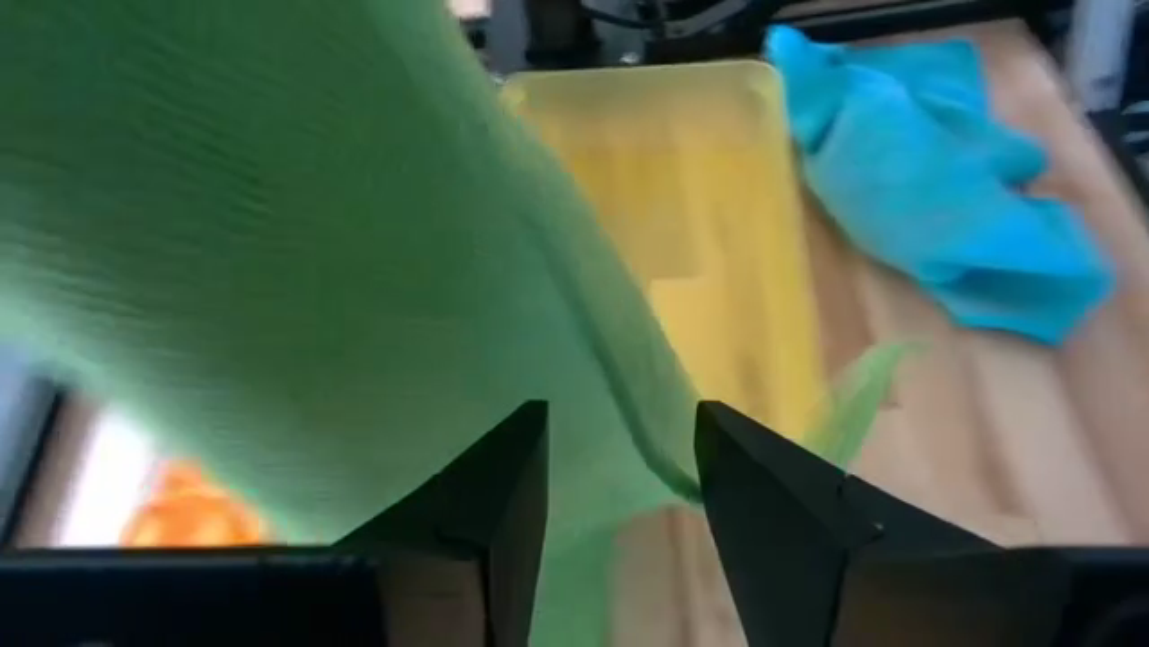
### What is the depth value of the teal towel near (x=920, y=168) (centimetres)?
34.2 cm

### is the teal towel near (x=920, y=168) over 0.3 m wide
no

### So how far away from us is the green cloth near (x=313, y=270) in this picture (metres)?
0.118 m

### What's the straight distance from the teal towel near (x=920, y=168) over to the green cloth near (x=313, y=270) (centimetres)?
35.1 cm

